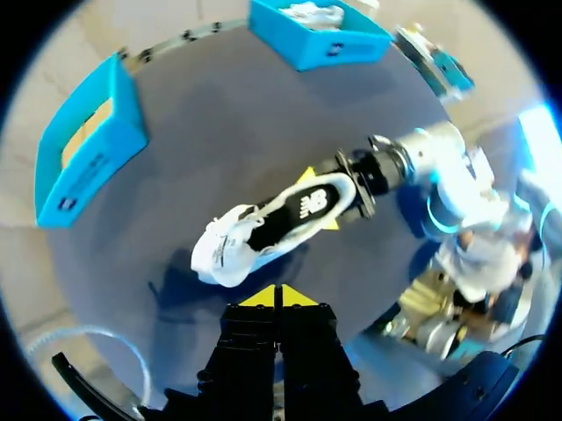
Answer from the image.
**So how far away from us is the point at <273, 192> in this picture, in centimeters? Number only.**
35.0

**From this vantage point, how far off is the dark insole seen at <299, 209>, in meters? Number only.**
0.316

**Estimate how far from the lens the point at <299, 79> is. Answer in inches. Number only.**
14.9

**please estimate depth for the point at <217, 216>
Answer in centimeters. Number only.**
33.2

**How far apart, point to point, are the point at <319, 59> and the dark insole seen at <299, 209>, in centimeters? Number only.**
40.6

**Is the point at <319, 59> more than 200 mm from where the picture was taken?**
yep

